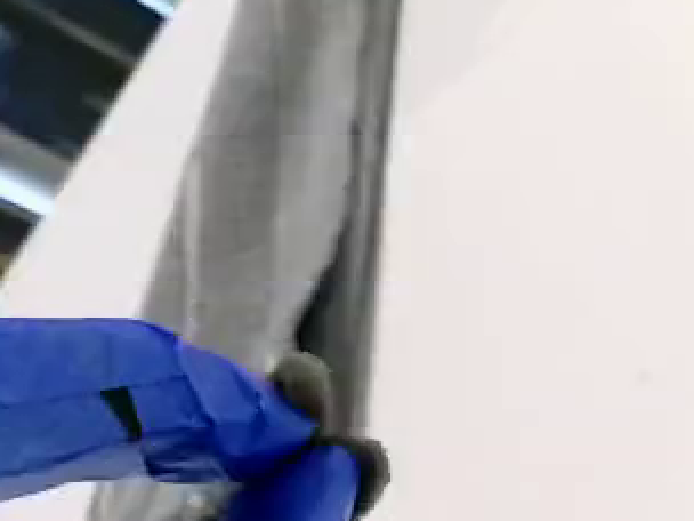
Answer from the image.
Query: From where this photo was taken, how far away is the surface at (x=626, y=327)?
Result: Approx. 182 mm.
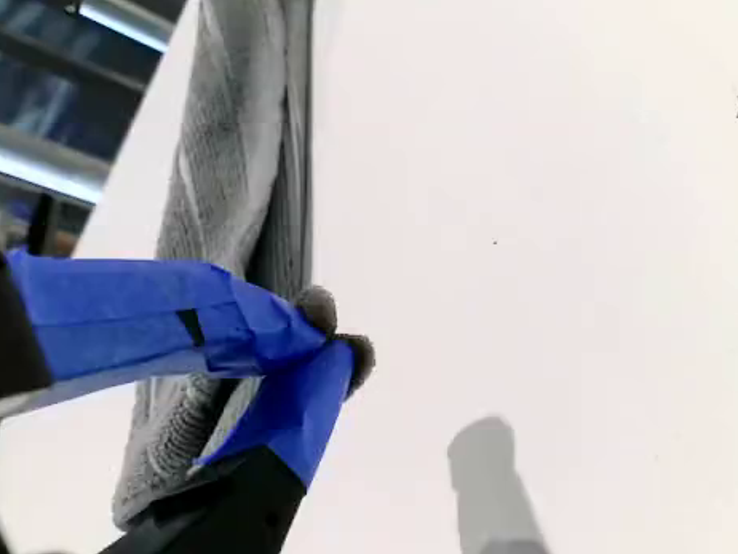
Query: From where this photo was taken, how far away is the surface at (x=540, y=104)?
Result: Approx. 163 mm.
